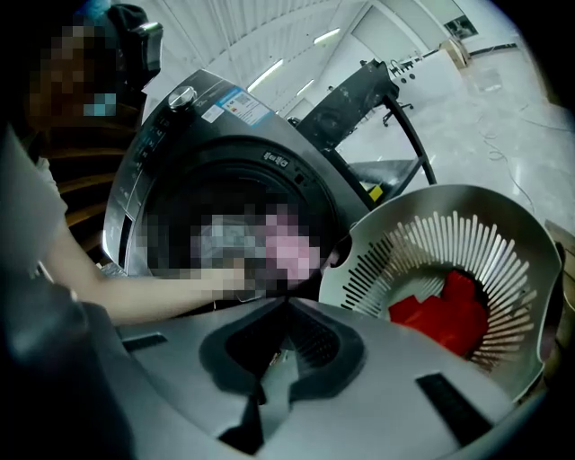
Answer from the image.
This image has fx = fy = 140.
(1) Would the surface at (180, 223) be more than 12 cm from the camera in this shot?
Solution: Yes.
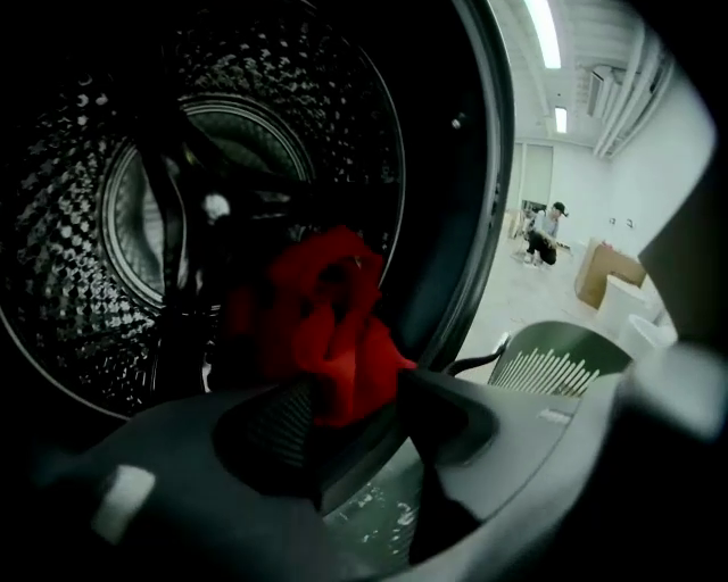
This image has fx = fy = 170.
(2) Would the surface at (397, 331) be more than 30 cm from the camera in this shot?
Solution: No.
